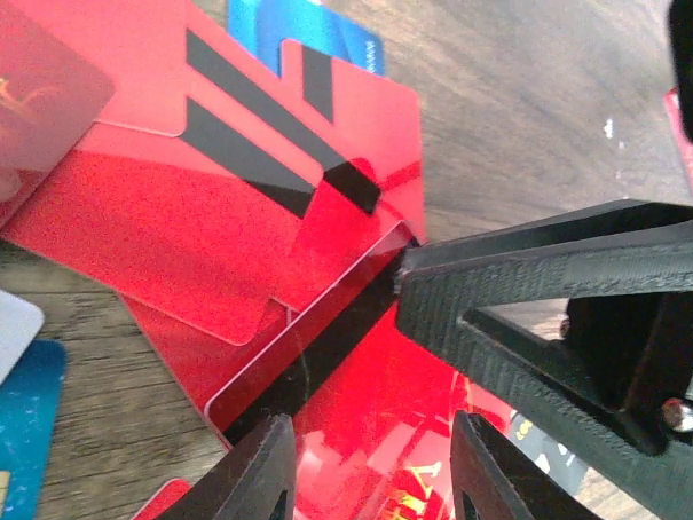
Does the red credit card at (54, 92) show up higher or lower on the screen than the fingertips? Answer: The red credit card at (54, 92) is higher in the image.
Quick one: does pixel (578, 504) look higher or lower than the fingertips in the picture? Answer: In the picture, pixel (578, 504) appears lower than the fingertips.
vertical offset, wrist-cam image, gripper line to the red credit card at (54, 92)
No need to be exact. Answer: Shift 3 in up to line up.
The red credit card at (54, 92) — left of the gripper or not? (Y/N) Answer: Y
